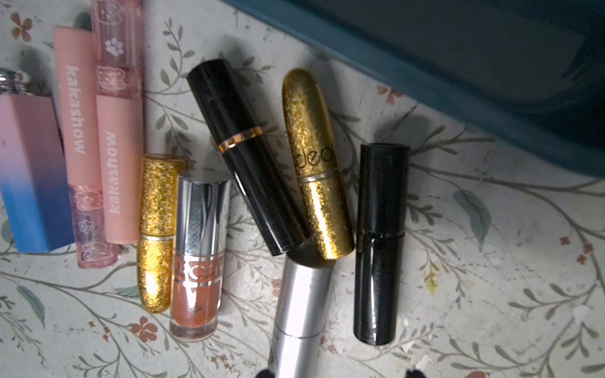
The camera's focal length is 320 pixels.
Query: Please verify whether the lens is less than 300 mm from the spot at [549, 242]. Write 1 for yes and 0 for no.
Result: 1
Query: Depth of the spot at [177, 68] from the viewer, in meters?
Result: Depth: 0.157 m.
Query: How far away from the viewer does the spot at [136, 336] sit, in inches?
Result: 7.4 in.
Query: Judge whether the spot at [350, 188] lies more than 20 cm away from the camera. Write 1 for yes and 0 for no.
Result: 0
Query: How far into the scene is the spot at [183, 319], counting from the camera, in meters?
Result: About 0.154 m from the camera.
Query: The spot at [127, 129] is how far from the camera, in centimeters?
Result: Roughly 15.6 cm.
